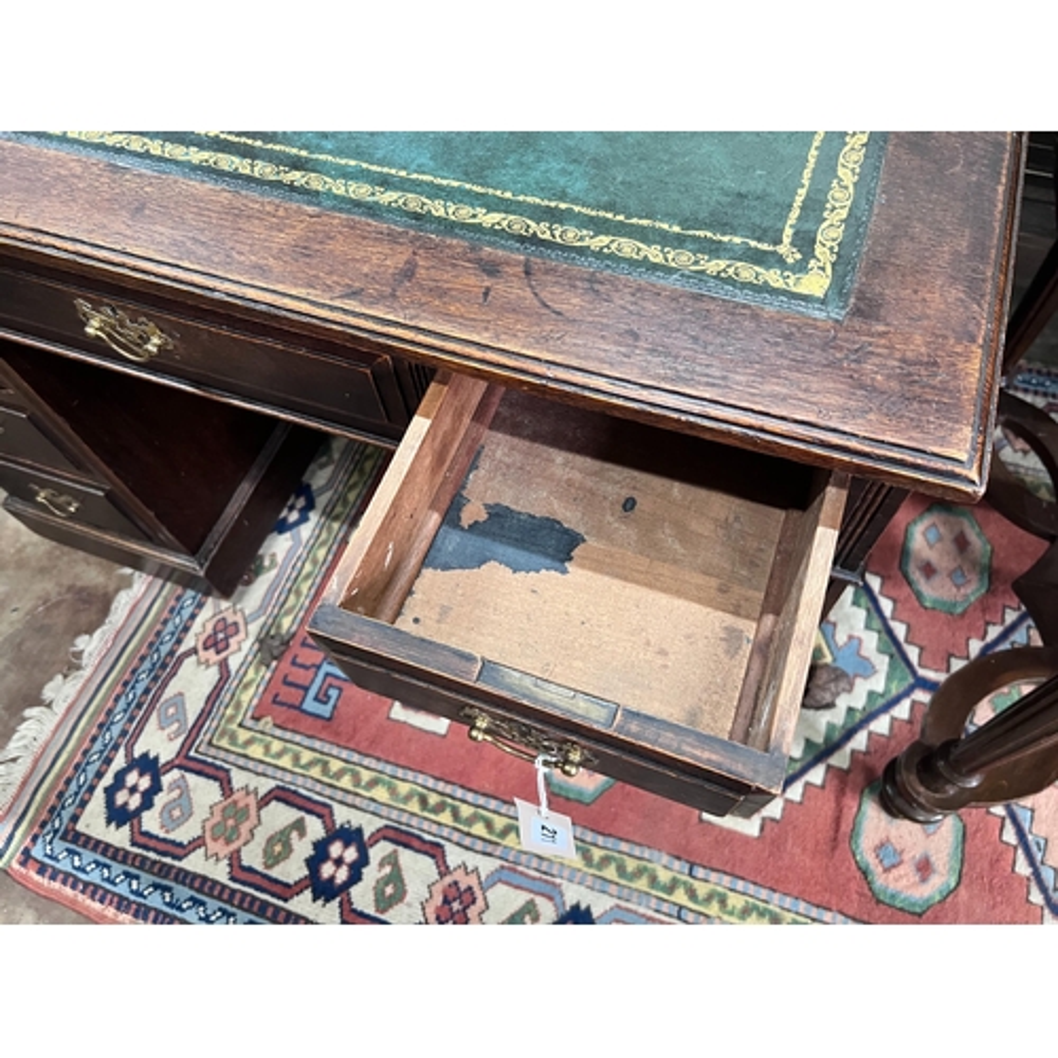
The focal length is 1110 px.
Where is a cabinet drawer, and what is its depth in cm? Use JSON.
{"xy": [593, 593], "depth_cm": 75.3}
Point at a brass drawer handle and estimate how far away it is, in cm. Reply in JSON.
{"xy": [525, 741], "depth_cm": 68.1}
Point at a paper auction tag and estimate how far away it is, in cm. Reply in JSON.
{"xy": [544, 822], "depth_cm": 75.4}
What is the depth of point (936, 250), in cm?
61.0
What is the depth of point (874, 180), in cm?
63.6
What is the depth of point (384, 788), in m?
1.002
